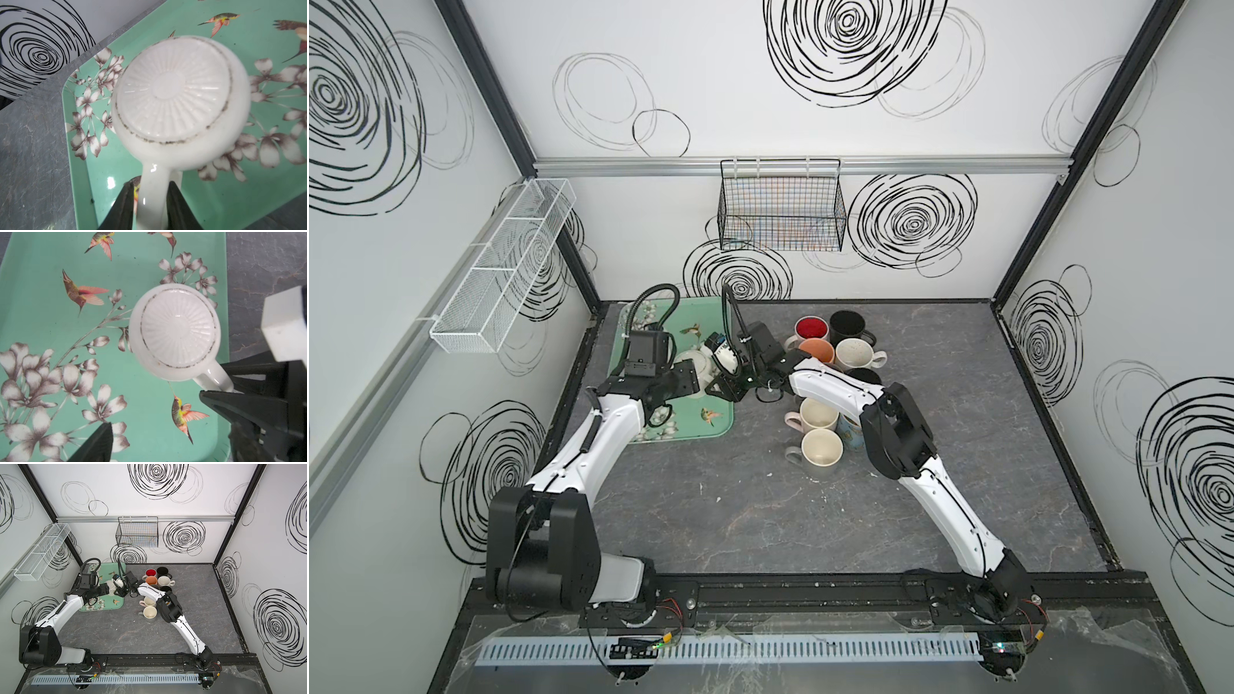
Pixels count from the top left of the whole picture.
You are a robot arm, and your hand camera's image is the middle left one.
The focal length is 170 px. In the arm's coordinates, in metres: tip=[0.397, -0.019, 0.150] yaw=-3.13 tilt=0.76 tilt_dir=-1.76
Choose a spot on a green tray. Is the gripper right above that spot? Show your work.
Green tray: at (31, 294)
Going straight down, the gripper lands at: (148, 403)
Offset right in the image ≈ -0.159 m
Offset up in the image ≈ 0.132 m
Image right, in the arm's axes = (cos(yaw), sin(yaw)) = (cos(-3.13), sin(-3.13)) = (-1.000, -0.012)
Image up, in the arm's axes = (-sin(yaw), cos(yaw)) = (0.012, -1.000)
Move = offset right × image right + offset up × image up = -0.159 × (-1.000, -0.012) + 0.132 × (0.012, -1.000) = (0.161, -0.130) m
Target = tip + move = (0.397, -0.019) + (0.161, -0.130) = (0.558, -0.149) m
Length of the move = √(0.161² + (-0.130)²) = 0.207 m
Lined up (within 0.02 m)? 0.207 ≥ 0.02, so no
